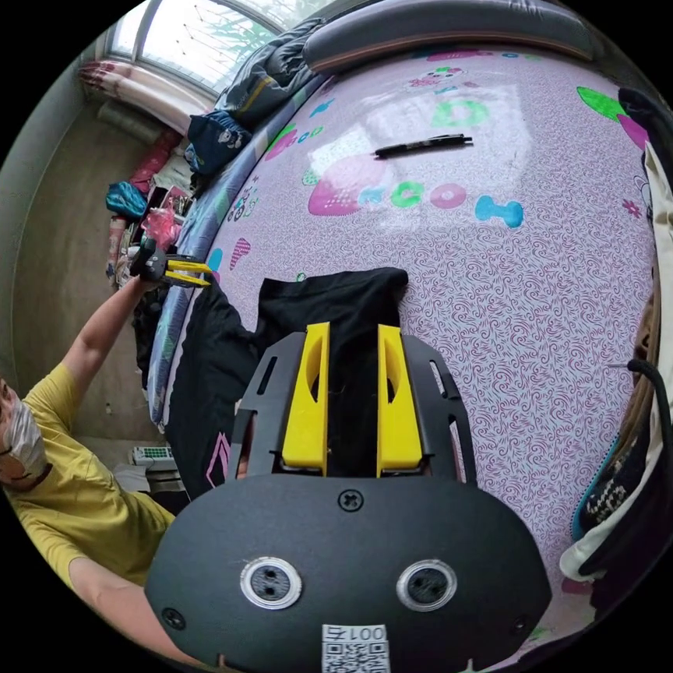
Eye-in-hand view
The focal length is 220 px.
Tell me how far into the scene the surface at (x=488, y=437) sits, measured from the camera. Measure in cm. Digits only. 14.7
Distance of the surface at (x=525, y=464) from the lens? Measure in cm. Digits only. 12.0
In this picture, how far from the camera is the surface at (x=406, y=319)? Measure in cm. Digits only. 21.2
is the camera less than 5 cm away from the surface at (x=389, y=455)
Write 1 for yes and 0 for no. 0
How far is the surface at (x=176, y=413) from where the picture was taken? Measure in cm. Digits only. 59.9
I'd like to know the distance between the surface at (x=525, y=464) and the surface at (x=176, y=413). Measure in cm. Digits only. 85.4
